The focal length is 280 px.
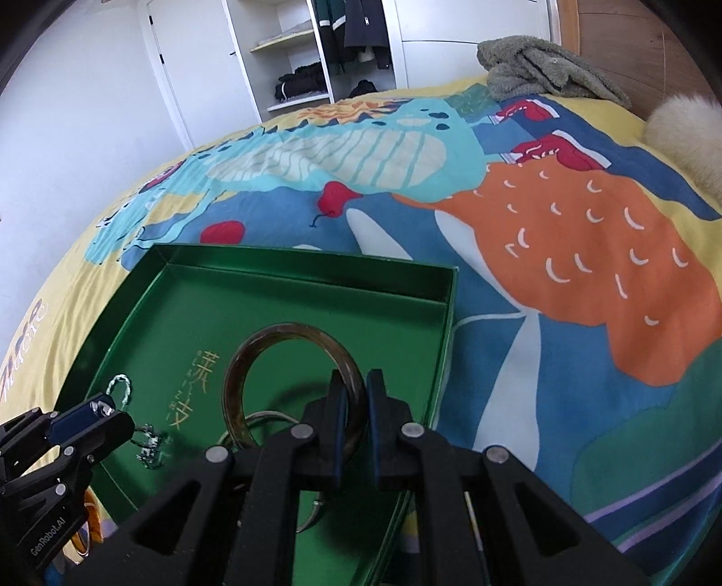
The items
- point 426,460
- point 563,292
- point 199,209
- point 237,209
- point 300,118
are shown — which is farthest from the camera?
point 300,118

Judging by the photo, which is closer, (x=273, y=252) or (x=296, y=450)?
(x=296, y=450)

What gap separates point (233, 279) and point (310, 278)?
75 millimetres

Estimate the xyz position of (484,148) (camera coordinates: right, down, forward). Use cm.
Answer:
(16.8, -20.6, 29.6)

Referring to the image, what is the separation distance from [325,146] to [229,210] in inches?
7.20

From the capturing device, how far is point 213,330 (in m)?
0.189

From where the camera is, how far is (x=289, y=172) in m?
0.322

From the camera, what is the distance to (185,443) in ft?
0.444

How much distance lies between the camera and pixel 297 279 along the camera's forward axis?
19.9cm

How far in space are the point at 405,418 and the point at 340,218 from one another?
0.585ft

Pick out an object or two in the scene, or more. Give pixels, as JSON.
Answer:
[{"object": "brown bangle", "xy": [289, 333]}]

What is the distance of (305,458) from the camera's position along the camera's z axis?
7.0 centimetres

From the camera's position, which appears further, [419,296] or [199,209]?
[199,209]

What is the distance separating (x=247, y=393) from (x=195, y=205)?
13.04 inches

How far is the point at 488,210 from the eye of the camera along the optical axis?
0.663ft

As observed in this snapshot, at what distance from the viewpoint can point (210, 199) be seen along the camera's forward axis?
341 mm

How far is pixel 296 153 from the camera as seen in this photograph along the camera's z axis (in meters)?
0.369

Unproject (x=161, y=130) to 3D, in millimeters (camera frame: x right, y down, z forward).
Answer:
(-1606, -1425, 1499)
